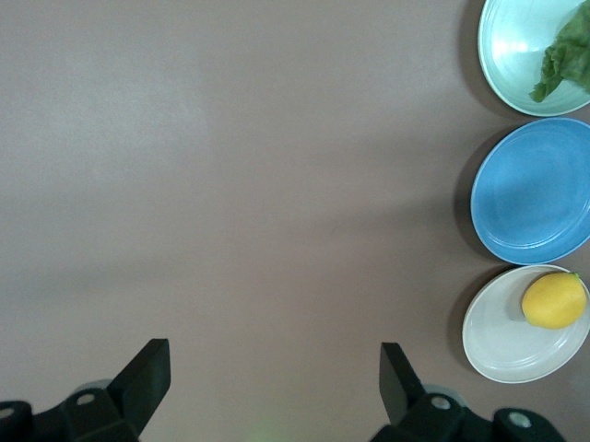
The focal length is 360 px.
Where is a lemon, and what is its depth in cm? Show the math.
Position in the image: (553, 300)
Endpoints: (554, 272), (554, 329)
Size in the image = 329 − 272 = 57 px
True size ≈ 7.8 cm
Depth = focal length × true size ÷ size in the image = 360 × 7.8 ÷ 57 = 49.3 cm
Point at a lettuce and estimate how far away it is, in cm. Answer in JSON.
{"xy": [564, 57], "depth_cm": 42.6}
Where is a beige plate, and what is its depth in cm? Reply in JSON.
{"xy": [501, 345], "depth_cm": 54.2}
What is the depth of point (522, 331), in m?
0.54
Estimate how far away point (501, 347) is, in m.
0.54
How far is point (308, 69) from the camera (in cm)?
42.8
